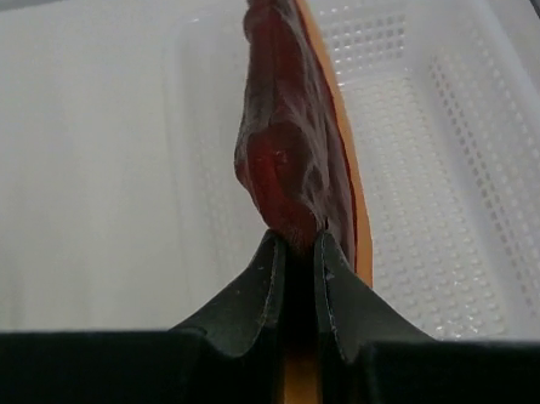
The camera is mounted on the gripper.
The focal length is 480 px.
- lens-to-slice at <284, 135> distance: 5.4 inches
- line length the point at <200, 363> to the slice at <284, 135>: 4.3 inches
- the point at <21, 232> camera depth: 17.9 inches
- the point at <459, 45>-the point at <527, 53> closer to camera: the point at <459, 45>
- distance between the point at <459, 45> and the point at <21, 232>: 16.9 inches
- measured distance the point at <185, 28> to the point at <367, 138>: 7.5 inches
